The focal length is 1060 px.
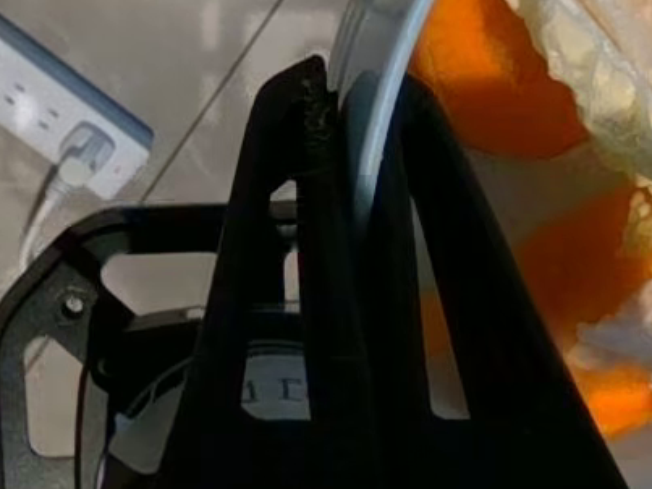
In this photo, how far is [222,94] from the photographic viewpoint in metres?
0.78

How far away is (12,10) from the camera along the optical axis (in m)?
0.72

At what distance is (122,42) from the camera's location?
2.451 feet

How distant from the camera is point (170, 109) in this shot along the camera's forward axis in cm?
77.9

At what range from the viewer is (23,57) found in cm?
71.7
